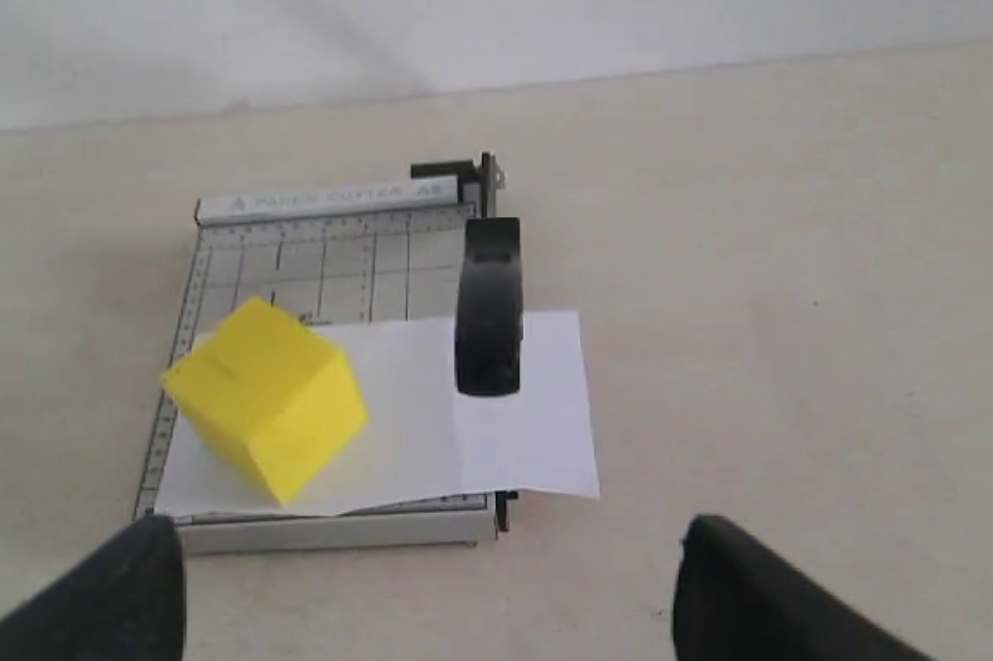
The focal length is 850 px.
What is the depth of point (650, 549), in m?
0.411
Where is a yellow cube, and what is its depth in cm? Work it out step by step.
Location: (265, 390)
Edges: (212, 335), (332, 454)
Size in the image = √((332 − 212)² + (454 − 335)²) = 169 px
Actual size ≈ 8.0 cm
Depth = focal length × actual size ÷ size in the image = 850 × 8.0 ÷ 169 = 40.2 cm
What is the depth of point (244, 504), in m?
0.410
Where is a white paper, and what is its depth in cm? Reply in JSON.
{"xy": [430, 442], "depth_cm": 41.4}
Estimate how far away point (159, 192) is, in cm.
61.1
